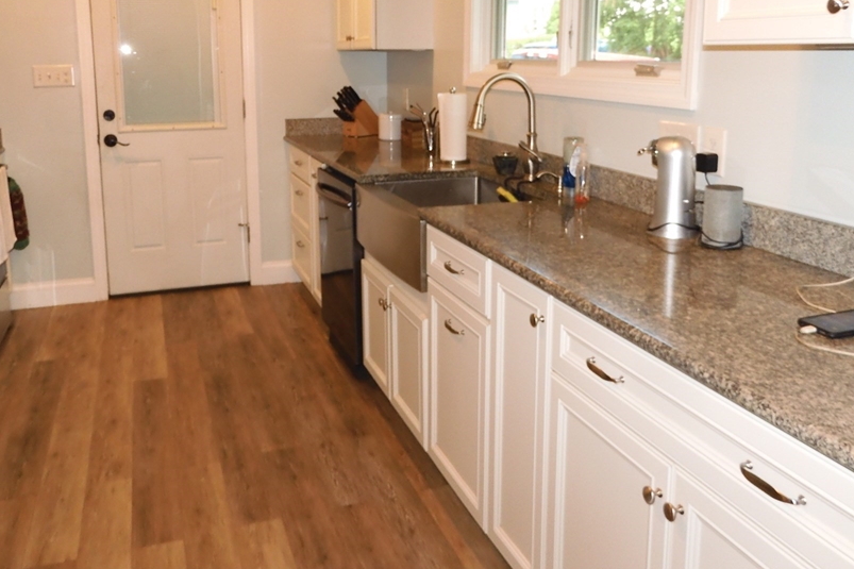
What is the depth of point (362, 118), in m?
4.48
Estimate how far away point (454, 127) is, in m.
3.36
